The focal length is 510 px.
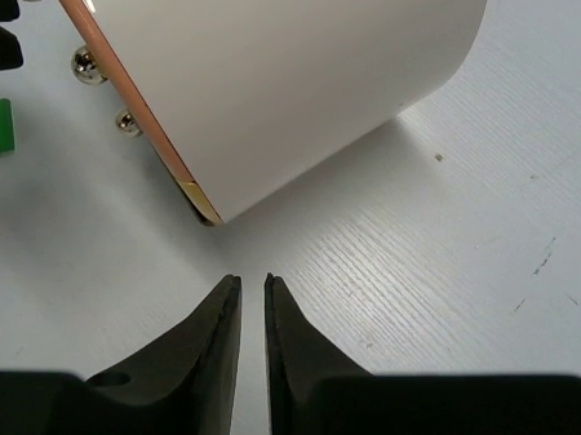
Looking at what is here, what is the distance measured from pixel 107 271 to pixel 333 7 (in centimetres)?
28.4

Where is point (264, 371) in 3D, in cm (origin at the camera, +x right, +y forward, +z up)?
(-2.0, 37.5, -11.5)

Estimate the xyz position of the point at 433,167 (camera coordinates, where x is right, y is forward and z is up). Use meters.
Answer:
(0.113, 0.405, 0.040)

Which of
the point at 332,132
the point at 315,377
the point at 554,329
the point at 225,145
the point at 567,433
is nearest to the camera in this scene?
the point at 567,433

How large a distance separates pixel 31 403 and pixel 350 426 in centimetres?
2.1

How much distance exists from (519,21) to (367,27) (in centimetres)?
27.9

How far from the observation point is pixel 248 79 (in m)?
0.207

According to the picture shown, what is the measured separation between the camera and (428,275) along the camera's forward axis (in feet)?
1.262

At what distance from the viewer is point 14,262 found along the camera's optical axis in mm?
406

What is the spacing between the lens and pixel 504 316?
0.374m

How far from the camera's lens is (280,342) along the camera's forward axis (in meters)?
0.096

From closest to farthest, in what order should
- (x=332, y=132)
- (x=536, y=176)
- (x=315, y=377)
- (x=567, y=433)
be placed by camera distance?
(x=567, y=433) < (x=315, y=377) < (x=332, y=132) < (x=536, y=176)

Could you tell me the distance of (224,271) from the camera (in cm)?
39.4

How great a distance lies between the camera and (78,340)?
38.8cm

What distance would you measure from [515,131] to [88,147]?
0.352 m

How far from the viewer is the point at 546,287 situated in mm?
378

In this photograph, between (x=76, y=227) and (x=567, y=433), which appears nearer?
(x=567, y=433)

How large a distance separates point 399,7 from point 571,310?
10.71 inches

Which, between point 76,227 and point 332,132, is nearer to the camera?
point 332,132

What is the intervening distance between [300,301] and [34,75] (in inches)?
12.21

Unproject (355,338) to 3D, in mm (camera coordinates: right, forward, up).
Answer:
(48, 377, -91)

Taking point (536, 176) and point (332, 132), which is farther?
point (536, 176)

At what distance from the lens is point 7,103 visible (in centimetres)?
43.1
